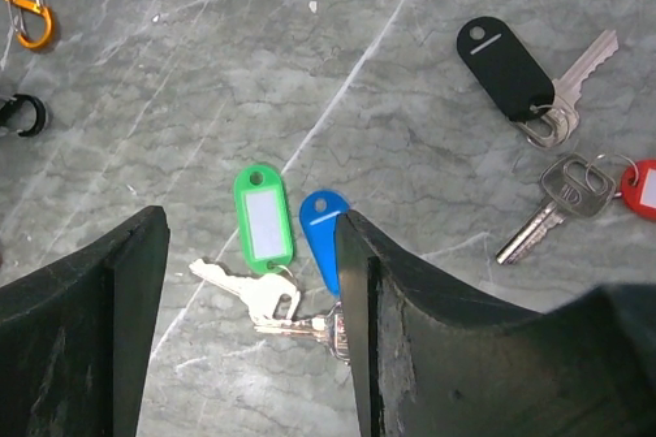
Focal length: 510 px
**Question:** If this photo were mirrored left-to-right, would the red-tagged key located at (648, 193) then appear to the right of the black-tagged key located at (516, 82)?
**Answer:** No

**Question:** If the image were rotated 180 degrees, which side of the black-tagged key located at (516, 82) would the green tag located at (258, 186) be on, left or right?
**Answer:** Right

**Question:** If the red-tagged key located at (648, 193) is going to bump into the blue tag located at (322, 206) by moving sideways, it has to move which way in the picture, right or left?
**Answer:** Left

